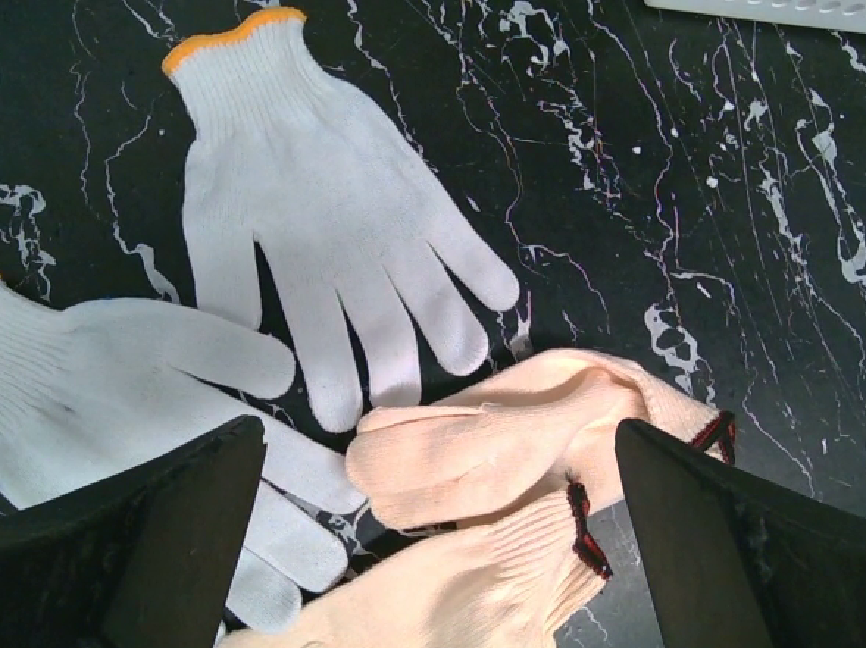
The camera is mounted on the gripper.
In top-left-origin pixel coordinates, would checking whether the y of the orange cuff seen at (199, 40) is below the y of the white glove seen at (300, 169) numerically return true?
(A) no
(B) yes
Answer:
B
Are both of these false from the camera's view: 'the white glove seen at (300, 169) is right of the gripper' and 'the gripper is left of the white glove seen at (300, 169)'?
(A) no
(B) yes
Answer:
B
With col = int(2 * x / width), which index would the orange cuff seen at (199, 40) get, column 0 or column 1?
(A) column 1
(B) column 0
Answer:
B
To set a sponge in the opposite half of the image from the orange cuff seen at (199, 40), should the robot put it in the left or right half?
(A) left
(B) right
Answer:
B
